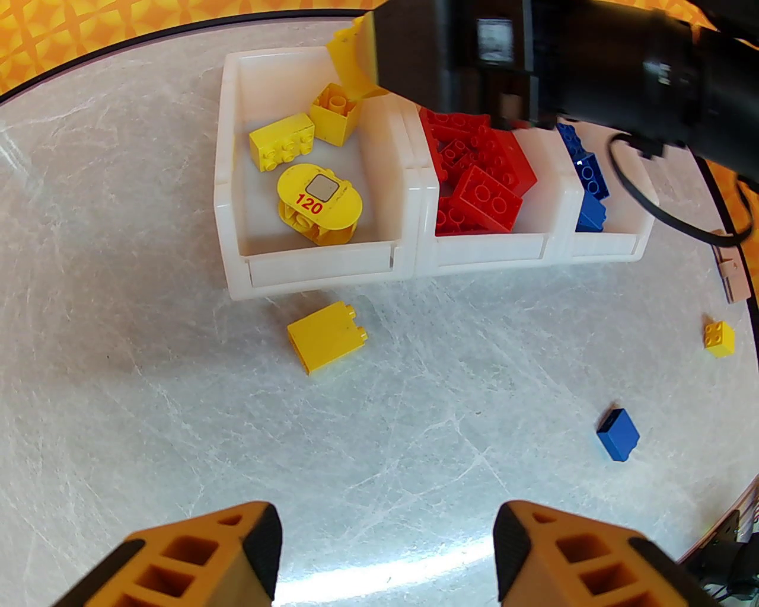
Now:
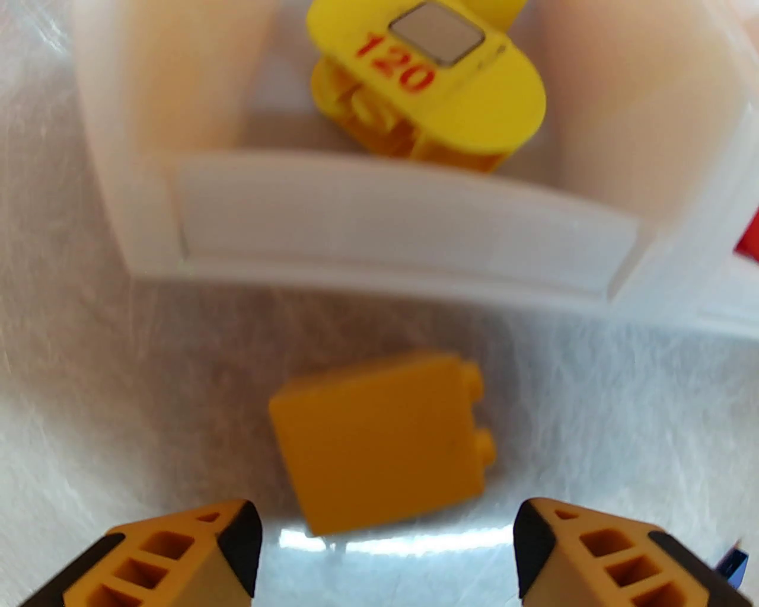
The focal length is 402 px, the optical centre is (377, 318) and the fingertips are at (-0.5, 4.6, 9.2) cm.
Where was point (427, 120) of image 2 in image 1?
[321, 223]
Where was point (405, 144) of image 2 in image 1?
[317, 231]
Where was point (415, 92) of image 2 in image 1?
[316, 213]
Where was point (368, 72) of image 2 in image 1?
[301, 209]
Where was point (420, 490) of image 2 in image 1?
[341, 345]
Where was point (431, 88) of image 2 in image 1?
[321, 211]
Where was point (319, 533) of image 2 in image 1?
[311, 370]
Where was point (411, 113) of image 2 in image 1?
[316, 221]
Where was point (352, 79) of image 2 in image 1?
[295, 210]
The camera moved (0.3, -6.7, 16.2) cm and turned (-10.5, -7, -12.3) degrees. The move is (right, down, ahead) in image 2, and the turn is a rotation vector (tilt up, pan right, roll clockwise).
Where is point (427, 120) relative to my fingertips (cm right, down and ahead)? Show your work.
Same point in image 1: (321, 223)
Lens distortion: too large to triangulate
Depth by eye ≈ 7.4 cm
Right of the camera ≈ 1.0 cm
Down from the camera ≈ -4.1 cm
Offset = (right, down, depth) - fingertips = (1.0, -4.1, 7.4) - (-0.5, 4.6, 9.2) = (1.5, -8.7, -1.8) cm
Between the fingers? no
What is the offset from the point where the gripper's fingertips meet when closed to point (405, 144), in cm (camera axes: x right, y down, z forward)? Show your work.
Same point in image 1: (317, 231)
Lens distortion: too large to triangulate
Depth by eye ≈ 9.6 cm
Right of the camera ≈ 0.7 cm
Down from the camera ≈ -4.5 cm
Offset = (right, down, depth) - fingertips = (0.7, -4.5, 9.6) - (-0.5, 4.6, 9.2) = (1.2, -9.1, 0.4) cm
Between the fingers? no
